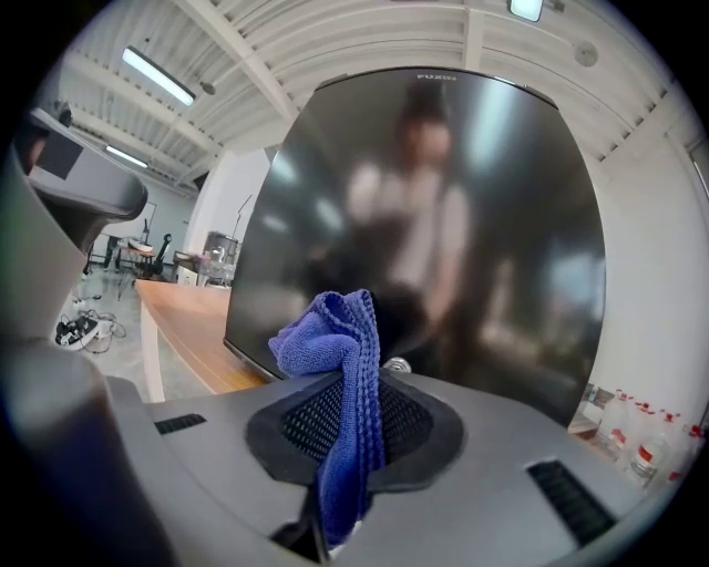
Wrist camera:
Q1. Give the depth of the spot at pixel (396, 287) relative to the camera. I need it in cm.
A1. 12.2 cm

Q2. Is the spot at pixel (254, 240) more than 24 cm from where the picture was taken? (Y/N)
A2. N

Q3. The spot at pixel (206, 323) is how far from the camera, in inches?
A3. 10.4 in

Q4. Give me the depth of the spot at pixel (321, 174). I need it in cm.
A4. 15.0 cm

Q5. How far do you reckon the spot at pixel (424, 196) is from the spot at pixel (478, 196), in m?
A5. 0.043 m

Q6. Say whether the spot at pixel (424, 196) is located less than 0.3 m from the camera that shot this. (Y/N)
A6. Y

